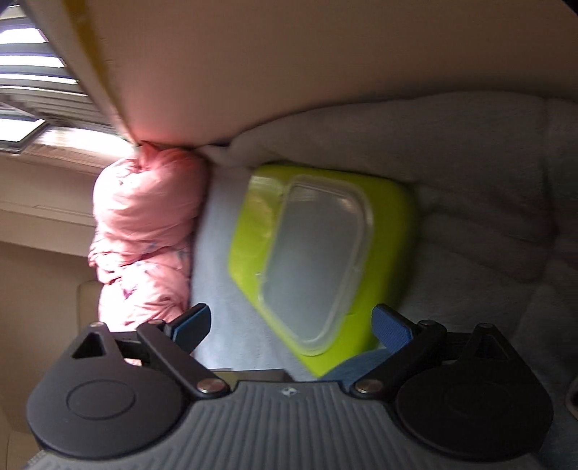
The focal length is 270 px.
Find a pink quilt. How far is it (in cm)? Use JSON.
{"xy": [144, 224], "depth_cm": 74.9}
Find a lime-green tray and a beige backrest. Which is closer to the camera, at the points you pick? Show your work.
Lime-green tray: pixel (382, 202), depth ≈ 23.3 cm
Beige backrest: pixel (325, 72), depth ≈ 17.3 cm
Depths: 17.3 < 23.3
Answer: beige backrest
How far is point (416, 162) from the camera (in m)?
0.178
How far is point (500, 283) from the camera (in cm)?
14.4
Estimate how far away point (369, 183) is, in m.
0.249
